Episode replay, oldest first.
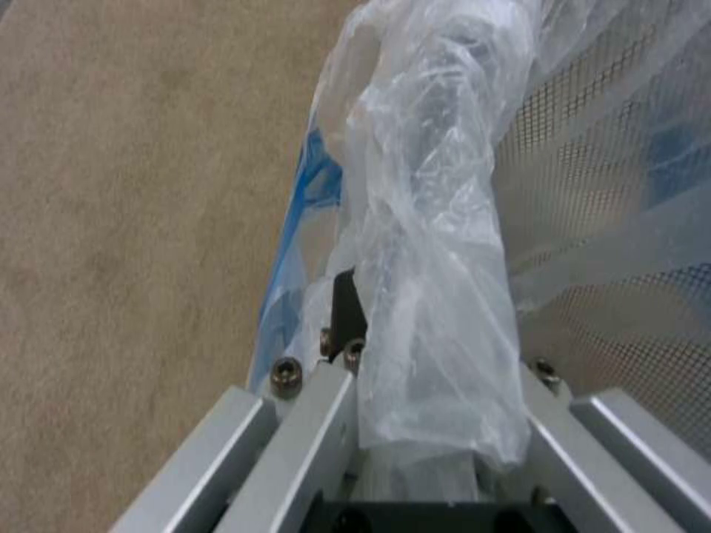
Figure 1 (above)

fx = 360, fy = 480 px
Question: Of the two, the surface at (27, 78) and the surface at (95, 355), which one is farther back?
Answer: surface at (27, 78)

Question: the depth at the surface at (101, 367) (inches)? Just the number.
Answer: 17.1

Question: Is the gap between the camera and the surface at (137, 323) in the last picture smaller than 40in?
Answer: yes

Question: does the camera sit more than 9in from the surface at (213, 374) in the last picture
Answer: yes

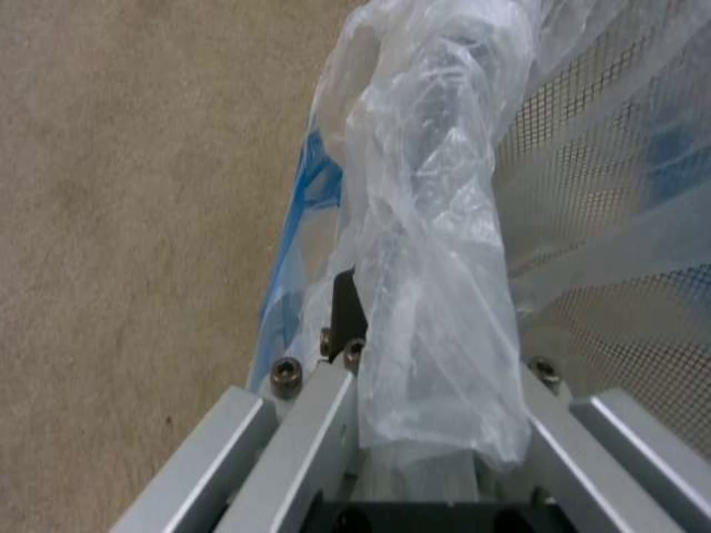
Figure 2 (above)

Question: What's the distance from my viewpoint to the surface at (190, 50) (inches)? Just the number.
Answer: 19.6

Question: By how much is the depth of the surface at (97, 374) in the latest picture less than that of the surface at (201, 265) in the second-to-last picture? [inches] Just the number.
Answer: 2.9

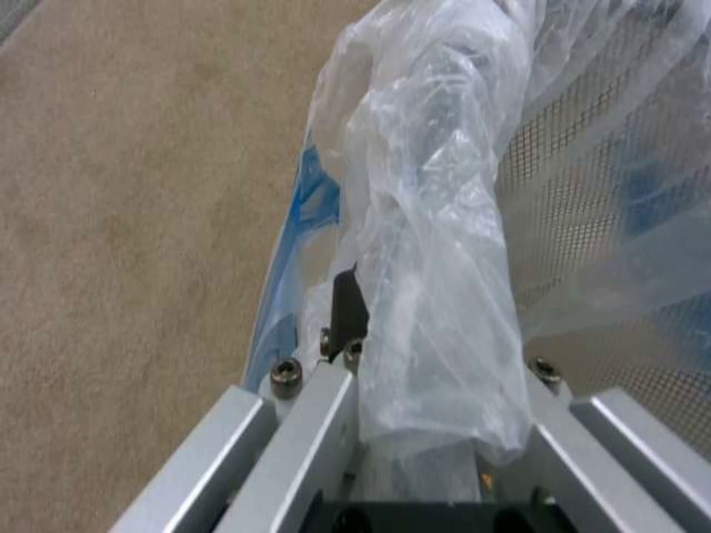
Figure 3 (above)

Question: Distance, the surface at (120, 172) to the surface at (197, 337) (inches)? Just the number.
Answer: 8.4

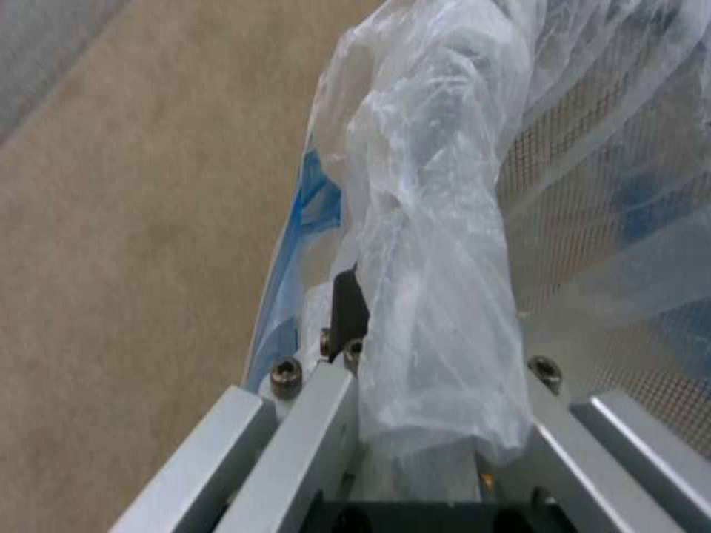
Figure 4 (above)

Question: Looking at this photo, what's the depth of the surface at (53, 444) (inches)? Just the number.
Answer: 15.9

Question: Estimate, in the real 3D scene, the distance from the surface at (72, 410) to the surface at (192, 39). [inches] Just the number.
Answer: 19.3

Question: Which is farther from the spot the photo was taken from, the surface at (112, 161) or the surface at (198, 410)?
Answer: surface at (112, 161)

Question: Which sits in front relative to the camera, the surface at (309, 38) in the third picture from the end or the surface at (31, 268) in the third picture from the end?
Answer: surface at (31, 268) in the third picture from the end

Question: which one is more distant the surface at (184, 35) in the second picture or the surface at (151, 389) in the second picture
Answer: surface at (184, 35) in the second picture

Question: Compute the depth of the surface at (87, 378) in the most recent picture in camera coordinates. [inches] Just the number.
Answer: 16.9

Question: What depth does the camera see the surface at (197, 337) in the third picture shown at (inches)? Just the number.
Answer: 17.1

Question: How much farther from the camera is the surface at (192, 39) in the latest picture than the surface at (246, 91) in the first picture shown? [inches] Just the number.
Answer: 3.9

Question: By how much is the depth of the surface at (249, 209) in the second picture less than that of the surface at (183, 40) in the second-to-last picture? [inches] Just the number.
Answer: 4.4

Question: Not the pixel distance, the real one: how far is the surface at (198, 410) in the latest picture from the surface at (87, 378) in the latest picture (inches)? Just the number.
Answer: 5.5

